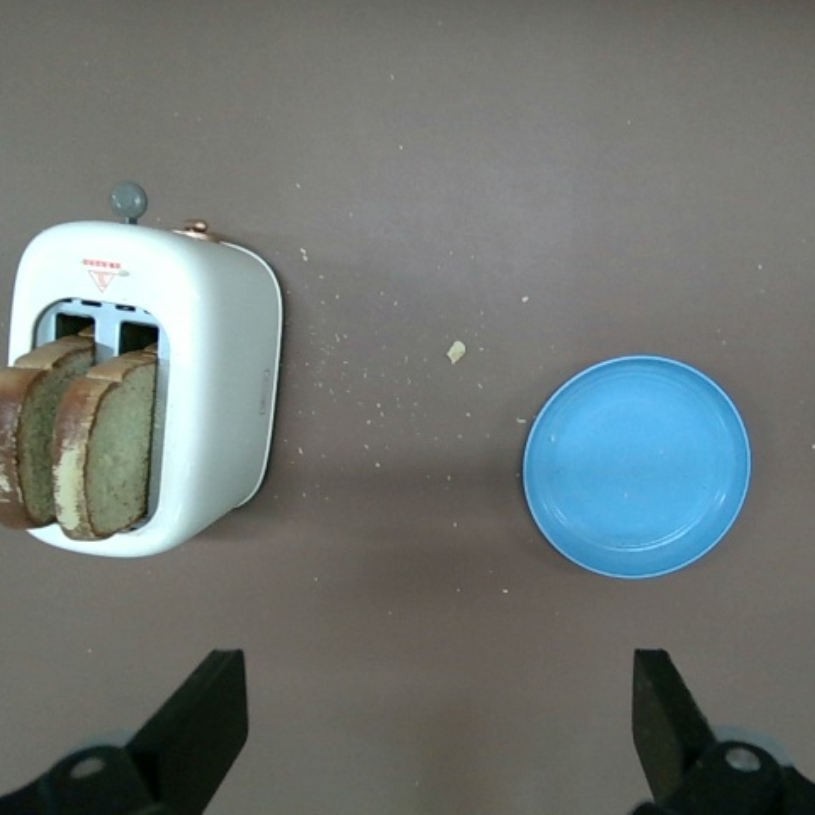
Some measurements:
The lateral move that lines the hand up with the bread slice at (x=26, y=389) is 24.3 centimetres to the left.
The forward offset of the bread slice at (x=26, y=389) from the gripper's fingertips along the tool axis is 20.2 centimetres.
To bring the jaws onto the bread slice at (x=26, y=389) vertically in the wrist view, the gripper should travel 5.9 centimetres up.
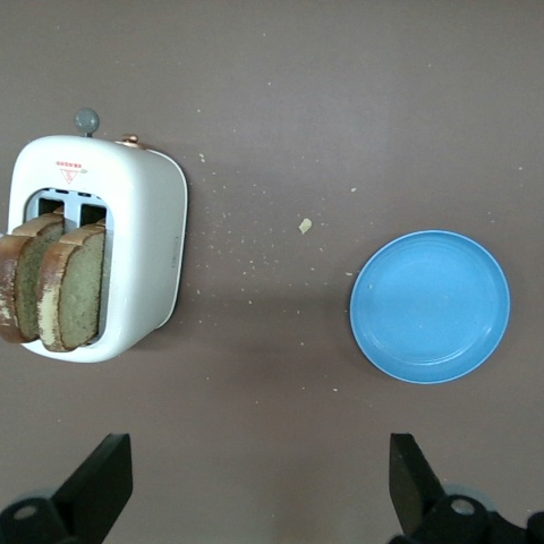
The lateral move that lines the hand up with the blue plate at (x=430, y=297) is 19.1 centimetres to the right.
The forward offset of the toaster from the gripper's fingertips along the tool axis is 25.6 centimetres.
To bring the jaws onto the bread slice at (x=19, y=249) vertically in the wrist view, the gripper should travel 6.7 centimetres up.
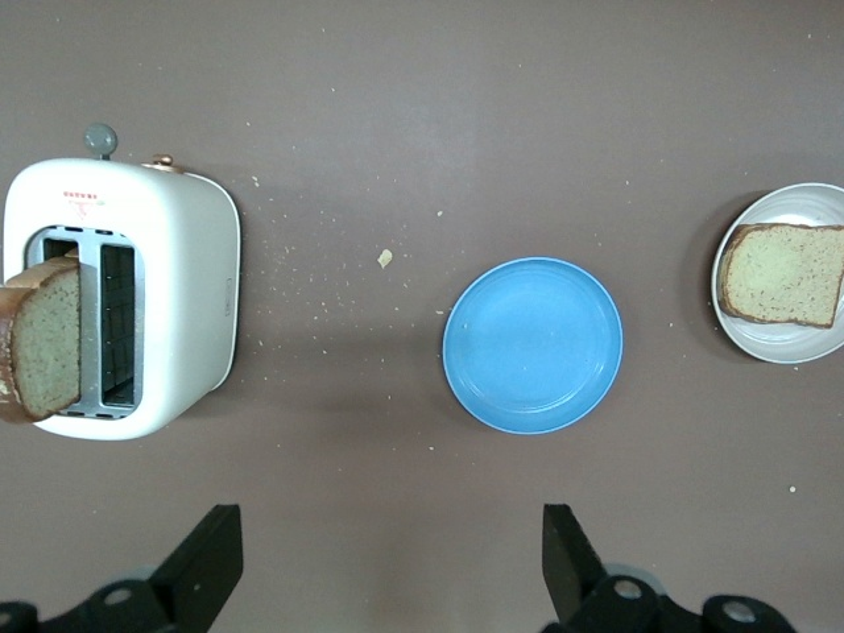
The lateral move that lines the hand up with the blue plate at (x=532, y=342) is 12.8 centimetres to the right.
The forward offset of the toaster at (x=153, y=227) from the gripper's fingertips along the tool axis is 22.9 centimetres.
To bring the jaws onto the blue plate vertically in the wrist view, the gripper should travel 0.4 centimetres up.
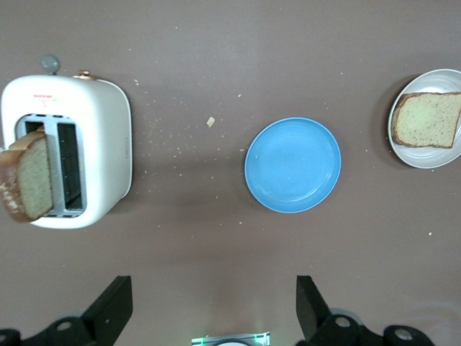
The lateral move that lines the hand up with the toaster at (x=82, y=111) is 19.5 centimetres to the left.
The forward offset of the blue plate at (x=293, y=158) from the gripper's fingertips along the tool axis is 42.1 centimetres.
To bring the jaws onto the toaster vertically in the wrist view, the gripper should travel 13.1 centimetres up.
